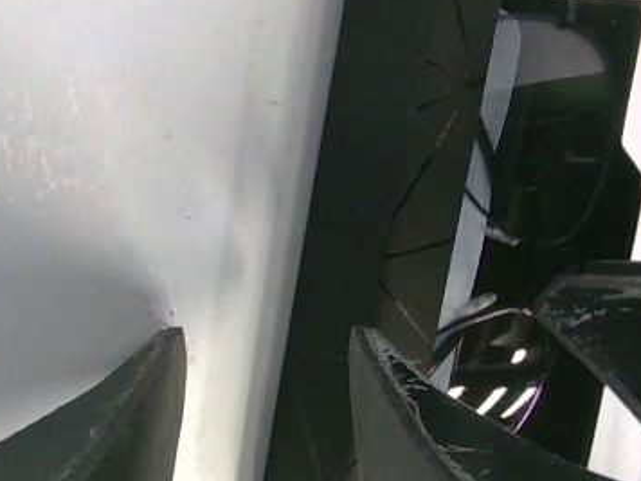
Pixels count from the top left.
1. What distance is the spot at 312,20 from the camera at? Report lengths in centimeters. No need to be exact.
16
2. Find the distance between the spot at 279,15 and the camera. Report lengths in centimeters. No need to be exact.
15
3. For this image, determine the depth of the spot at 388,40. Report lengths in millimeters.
158
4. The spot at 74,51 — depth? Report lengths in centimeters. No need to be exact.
12
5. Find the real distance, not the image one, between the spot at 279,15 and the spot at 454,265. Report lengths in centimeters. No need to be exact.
9
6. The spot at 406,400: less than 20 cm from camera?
yes
